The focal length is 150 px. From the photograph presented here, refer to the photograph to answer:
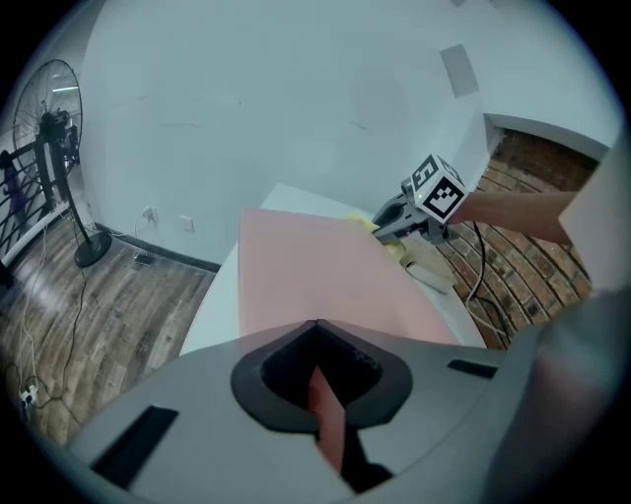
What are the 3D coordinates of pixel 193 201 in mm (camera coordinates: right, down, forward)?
(-629, -256, 632)

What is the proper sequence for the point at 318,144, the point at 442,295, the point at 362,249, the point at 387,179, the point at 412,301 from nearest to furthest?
the point at 412,301, the point at 362,249, the point at 442,295, the point at 318,144, the point at 387,179

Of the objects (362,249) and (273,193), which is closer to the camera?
(362,249)

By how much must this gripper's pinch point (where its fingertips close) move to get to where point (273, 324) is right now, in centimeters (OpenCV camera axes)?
(-4.1, 0.7, 0.2)

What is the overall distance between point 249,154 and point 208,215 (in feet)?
1.308

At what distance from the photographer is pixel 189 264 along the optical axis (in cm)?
89.9

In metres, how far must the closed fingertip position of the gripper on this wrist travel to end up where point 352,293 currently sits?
0.050

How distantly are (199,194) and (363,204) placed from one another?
81.6cm

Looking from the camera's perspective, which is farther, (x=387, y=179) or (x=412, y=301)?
(x=387, y=179)

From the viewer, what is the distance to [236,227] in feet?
2.435

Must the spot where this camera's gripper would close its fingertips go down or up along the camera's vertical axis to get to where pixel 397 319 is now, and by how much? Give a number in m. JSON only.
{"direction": "down", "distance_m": 0.022}

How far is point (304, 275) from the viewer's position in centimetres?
14.7

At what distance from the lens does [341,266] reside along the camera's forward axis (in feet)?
0.559

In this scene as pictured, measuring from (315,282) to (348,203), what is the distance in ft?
1.998

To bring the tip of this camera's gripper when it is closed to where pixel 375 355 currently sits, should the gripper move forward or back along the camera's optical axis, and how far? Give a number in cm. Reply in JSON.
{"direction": "back", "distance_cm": 5.3}

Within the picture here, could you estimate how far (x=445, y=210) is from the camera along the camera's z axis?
0.568ft

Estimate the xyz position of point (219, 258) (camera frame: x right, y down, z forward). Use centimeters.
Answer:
(-62.0, 5.4, 87.7)

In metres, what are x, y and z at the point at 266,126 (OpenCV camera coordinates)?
(-0.186, -0.486, 0.468)

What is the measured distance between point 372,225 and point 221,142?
67.9cm

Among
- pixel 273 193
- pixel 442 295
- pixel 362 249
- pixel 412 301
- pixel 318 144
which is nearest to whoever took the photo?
pixel 412 301

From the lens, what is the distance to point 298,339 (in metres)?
0.081

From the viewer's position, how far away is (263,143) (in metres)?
0.507

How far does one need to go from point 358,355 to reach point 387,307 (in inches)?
4.05

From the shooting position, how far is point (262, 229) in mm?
174

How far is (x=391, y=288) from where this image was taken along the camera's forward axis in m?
0.167

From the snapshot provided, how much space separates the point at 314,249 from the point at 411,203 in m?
0.191

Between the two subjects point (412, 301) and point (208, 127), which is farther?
point (208, 127)
